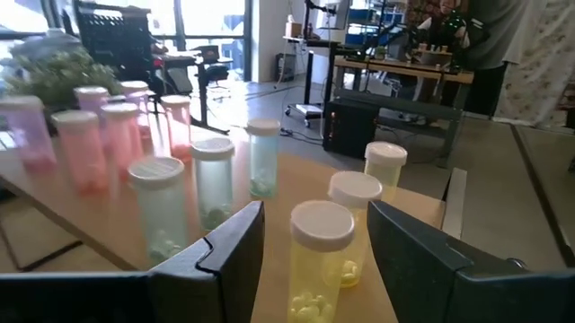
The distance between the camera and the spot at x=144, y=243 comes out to 185 mm.
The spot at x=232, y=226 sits 80 mm from the camera.
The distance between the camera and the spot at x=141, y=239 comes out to 189 mm.
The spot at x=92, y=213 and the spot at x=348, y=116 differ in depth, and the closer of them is the spot at x=92, y=213.
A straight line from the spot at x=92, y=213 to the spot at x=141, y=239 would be 51 mm long.
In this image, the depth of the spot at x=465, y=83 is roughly 2350 mm.
